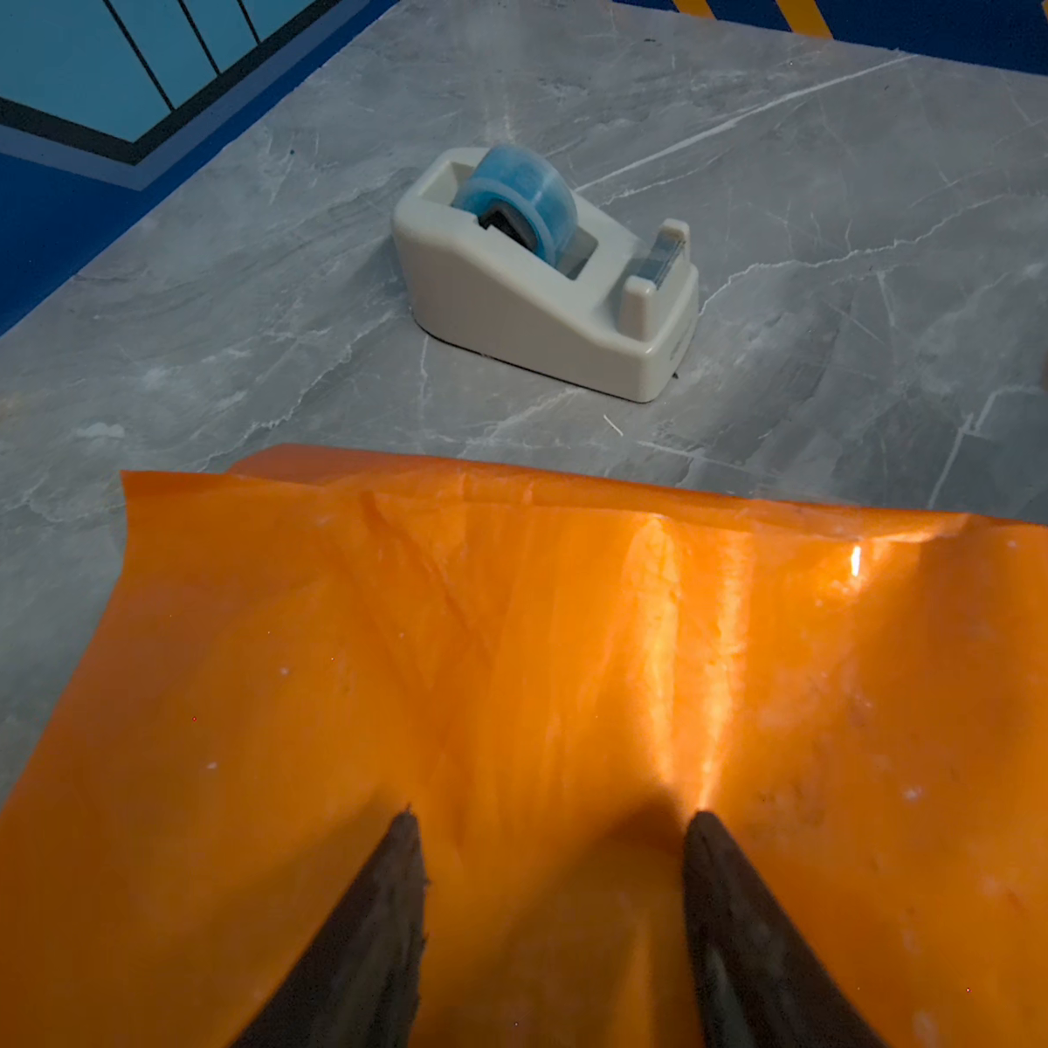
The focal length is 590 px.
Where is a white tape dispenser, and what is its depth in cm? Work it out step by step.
Pixel: (537, 286)
Edges: (393, 215), (696, 316)
Apparent size = sqrt((696 - 393)**2 + (316 - 215)**2) = 319 px
Actual size ~ 12.0 cm
Distance = focal length * actual size / apparent size = 590 * 12.0 / 319 = 22.2 cm
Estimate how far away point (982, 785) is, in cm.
9.3
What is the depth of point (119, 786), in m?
0.101
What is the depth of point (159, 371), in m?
0.267
